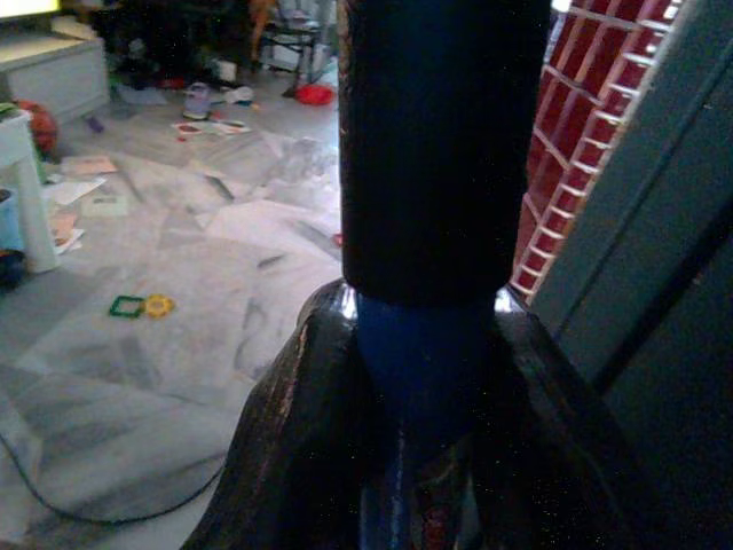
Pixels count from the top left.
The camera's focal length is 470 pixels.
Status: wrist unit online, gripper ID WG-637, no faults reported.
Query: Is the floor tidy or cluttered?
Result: Cluttered with scattered items
Query: i need the depth for the point near (x=418, y=368)
Roughly is fine.
Result: ~0.06 meters
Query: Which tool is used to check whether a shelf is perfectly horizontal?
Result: A spirit level
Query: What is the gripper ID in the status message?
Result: WG-637
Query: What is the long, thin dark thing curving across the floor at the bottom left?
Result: A cable
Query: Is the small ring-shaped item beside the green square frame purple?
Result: No, it's yellow
